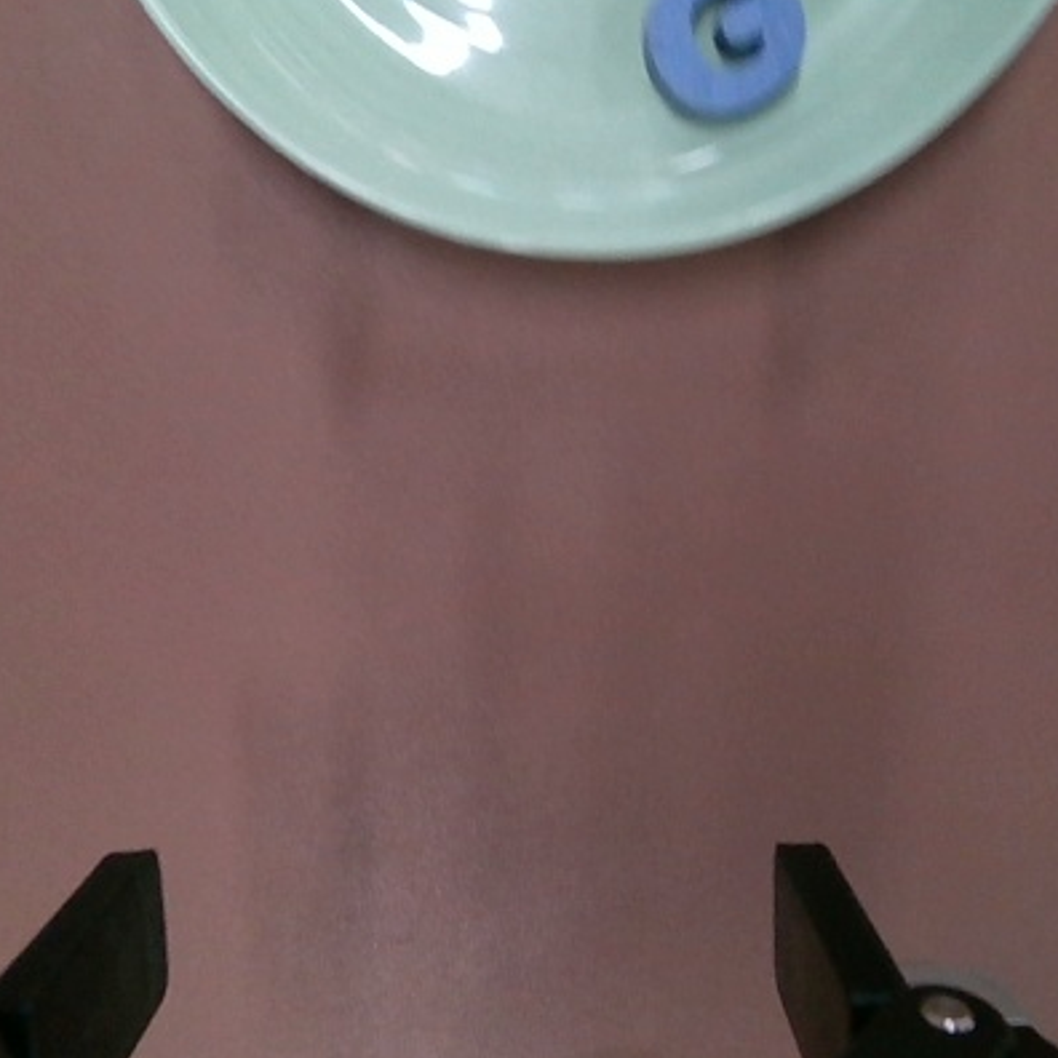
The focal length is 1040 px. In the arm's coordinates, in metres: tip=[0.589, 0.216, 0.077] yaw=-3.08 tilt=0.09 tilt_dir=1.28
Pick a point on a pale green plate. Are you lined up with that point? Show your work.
Pale green plate: at (415, 14)
Going straight down, the gripper lands at: (499, 670)
Offset right in the picture ≈ -0.014 m
Offset up in the picture ≈ 0.145 m
Picture right, in the arm's axes = (cos(yaw), sin(yaw)) = (cos(-3.08), sin(-3.08)) = (-0.998, -0.062)
Picture up, in the arm's axes = (-sin(yaw), cos(yaw)) = (0.062, -0.998)
Move = offset right * picture right + offset up * picture up = -0.014 * (-0.998, -0.062) + 0.145 * (0.062, -0.998) = (0.023, -0.144) m
New position = tip + move = (0.589, 0.216) + (0.023, -0.144) = (0.612, 0.072) m
Length of the move = sqrt(0.023^2 + (-0.144)^2) = 0.146 m
Lined up (within 0.02 m)? 0.146 >= 0.02, so no
